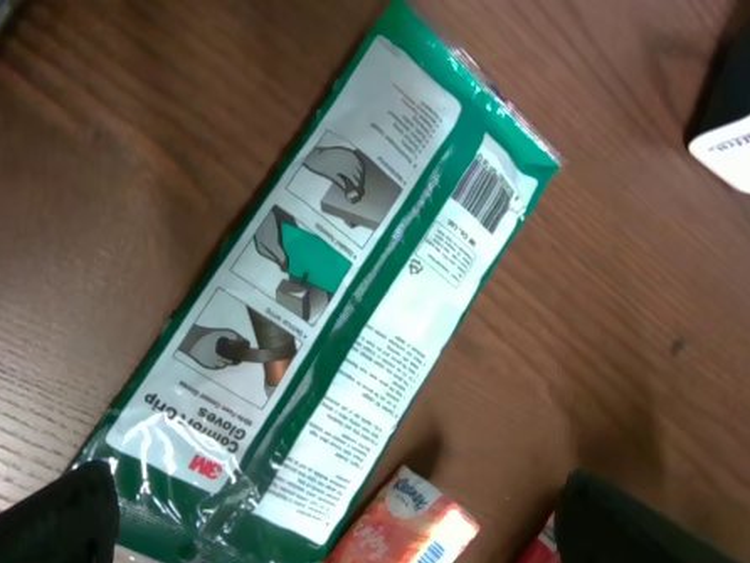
How far ahead, along the approach direction, is the packet at <253, 419> from the gripper fingers?
(A) 14.4 centimeters
(B) 30.2 centimeters
=> A
Should the TCP slide left or right to align with the packet at <253, 419>?
(A) left
(B) right
=> A
Is the white barcode label at <483, 194> right of the gripper or left of it?
(A) right
(B) left
=> A
how far ahead along the gripper direction is the white barcode label at <483, 194>
(A) 44.4 centimeters
(B) 12.2 centimeters
(C) 23.2 centimeters
=> C
